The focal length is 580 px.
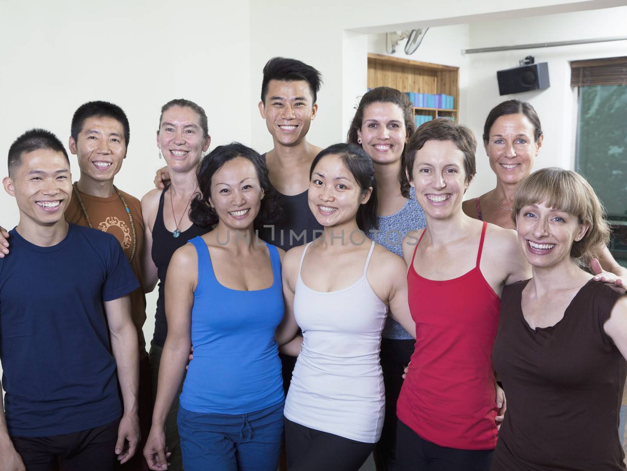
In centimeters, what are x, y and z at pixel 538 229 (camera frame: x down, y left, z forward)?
(-2, -61, 157)

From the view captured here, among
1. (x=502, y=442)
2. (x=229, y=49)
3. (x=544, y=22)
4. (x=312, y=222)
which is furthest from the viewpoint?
(x=544, y=22)

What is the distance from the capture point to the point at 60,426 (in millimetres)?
1898

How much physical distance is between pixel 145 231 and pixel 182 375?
0.79 m

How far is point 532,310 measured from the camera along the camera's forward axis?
1.60 m

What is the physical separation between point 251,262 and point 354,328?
0.48 m

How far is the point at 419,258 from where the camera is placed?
192cm

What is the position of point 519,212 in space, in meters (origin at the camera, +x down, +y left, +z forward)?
(-0.07, -0.58, 1.66)

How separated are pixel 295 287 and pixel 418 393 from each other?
55 centimetres

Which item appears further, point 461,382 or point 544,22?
point 544,22

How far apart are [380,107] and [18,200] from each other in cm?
139

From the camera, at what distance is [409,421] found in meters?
1.83

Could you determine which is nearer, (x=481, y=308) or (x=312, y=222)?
(x=481, y=308)

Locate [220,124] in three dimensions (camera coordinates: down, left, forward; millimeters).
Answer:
(-1004, 840, 5308)

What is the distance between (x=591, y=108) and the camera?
7322 mm

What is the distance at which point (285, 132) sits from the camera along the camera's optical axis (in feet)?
8.50

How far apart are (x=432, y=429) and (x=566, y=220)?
2.39 feet

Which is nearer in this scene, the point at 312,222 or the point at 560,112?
the point at 312,222

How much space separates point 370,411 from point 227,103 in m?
4.05

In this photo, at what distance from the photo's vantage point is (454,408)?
1.74 meters

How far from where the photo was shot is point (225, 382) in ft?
6.34

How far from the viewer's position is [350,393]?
5.98 feet

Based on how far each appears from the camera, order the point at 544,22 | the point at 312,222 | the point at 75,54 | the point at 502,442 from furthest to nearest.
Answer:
the point at 544,22 → the point at 75,54 → the point at 312,222 → the point at 502,442
